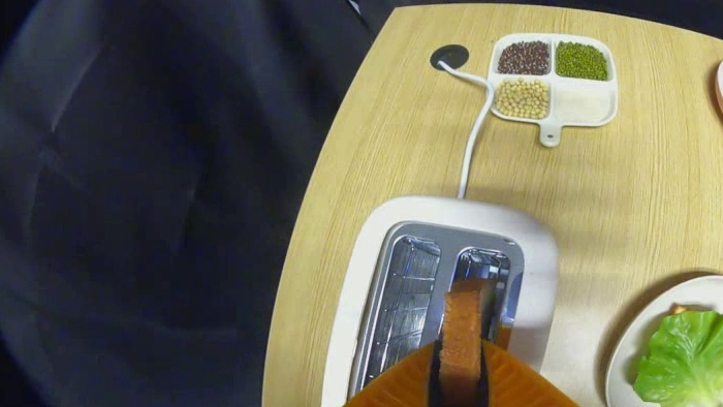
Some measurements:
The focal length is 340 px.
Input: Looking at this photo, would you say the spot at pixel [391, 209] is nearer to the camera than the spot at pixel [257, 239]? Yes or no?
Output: yes
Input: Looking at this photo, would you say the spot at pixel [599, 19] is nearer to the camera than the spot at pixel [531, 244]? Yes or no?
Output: no
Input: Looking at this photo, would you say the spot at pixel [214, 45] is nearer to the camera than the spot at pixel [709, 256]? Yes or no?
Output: no
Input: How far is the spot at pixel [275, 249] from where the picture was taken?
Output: approximately 0.862 m
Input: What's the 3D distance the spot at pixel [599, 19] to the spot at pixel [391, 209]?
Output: approximately 0.474 m
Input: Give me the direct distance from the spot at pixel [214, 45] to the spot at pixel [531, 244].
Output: approximately 0.768 m
